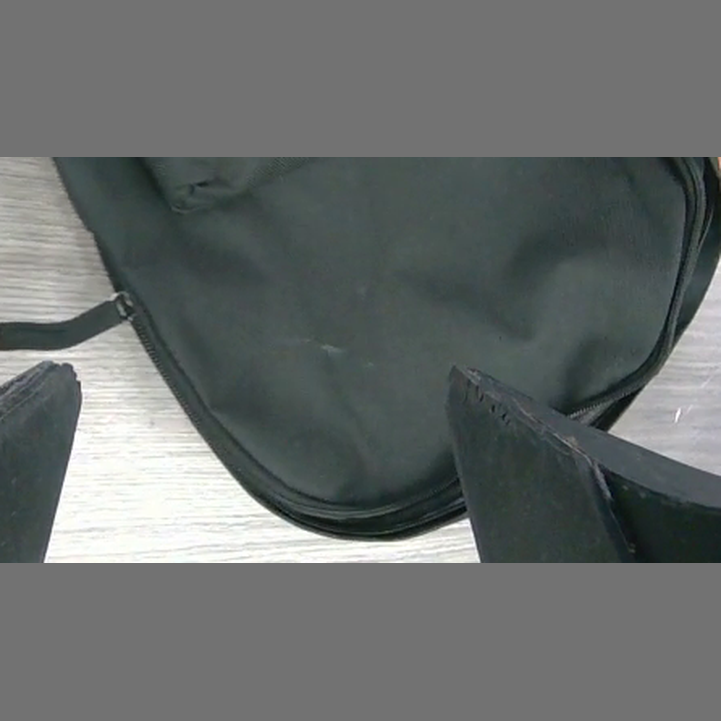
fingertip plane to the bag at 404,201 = 15.3 cm.
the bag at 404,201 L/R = Right.
